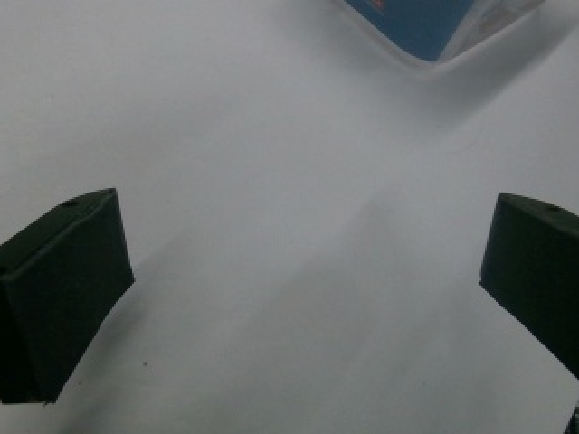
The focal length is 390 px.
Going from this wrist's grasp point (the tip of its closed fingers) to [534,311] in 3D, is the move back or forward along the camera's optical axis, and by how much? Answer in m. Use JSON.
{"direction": "back", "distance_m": 0.030}

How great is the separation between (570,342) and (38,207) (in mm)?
134

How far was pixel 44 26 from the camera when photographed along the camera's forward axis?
0.14 meters

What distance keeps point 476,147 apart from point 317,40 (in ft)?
0.26

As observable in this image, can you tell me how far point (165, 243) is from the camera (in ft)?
0.38

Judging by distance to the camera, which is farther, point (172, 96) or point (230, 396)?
point (172, 96)

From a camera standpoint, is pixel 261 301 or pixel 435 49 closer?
pixel 261 301

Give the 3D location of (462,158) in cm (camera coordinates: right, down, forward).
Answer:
(6.8, -2.3, 15.6)

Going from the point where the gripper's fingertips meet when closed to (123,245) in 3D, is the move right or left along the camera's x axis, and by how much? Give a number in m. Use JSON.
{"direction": "left", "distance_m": 0.044}

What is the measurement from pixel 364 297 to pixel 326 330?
16 millimetres

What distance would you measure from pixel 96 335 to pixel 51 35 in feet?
0.37

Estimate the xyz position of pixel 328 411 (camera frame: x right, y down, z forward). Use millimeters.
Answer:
(10, 51, 102)

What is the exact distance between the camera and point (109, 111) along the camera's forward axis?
0.13m

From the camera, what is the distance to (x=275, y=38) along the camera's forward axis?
165 mm

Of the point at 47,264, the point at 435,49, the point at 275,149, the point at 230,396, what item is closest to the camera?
the point at 47,264

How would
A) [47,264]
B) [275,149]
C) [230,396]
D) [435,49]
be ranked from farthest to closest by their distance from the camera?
[435,49], [275,149], [230,396], [47,264]

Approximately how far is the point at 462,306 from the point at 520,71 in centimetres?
13.0

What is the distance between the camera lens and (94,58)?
0.14 meters

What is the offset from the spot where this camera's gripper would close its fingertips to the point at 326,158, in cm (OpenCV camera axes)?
(0.6, -2.3, 3.0)

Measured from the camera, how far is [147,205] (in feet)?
0.39

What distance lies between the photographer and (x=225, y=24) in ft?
0.54

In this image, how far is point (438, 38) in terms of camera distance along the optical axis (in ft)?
0.53

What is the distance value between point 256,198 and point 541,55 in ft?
0.57

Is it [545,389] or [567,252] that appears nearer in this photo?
[567,252]

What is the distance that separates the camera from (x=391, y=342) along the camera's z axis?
11.5 centimetres

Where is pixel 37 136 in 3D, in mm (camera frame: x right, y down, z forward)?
(-80, -26, 122)

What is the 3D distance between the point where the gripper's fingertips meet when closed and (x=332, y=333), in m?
0.03
